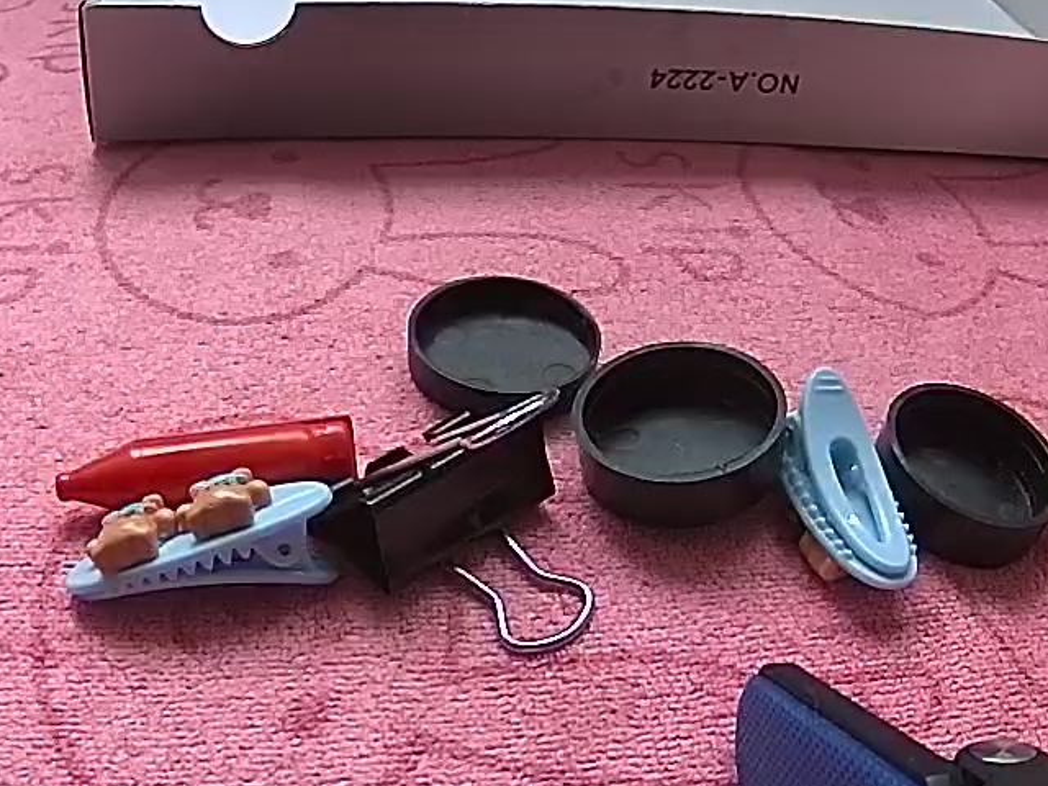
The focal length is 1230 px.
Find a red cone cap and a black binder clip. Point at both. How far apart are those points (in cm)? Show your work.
Red cone cap: pixel (212, 454), depth ≈ 18.3 cm
Black binder clip: pixel (451, 488), depth ≈ 17.3 cm
Gap across the image ≈ 3.5 cm
Depth gap = 18.3 − 17.3 = 1.0 cm
Total distance = √(gap across the image² + depth gap²) = √(3.5² + 1.0²) = 3.6 cm
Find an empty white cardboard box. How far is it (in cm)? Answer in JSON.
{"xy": [650, 77], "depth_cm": 26.9}
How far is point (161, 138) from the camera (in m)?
0.279
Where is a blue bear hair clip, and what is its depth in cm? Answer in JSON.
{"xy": [198, 542], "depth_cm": 16.7}
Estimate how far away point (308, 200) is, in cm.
26.1
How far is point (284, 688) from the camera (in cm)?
16.4
